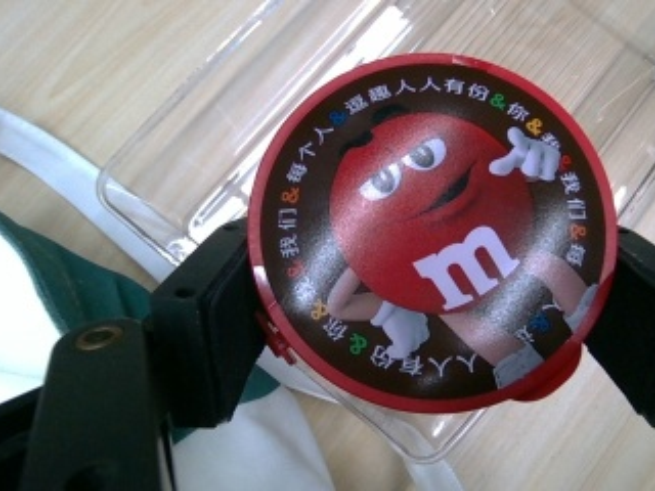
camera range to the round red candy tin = 8.3 centimeters
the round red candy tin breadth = 6.9 centimeters
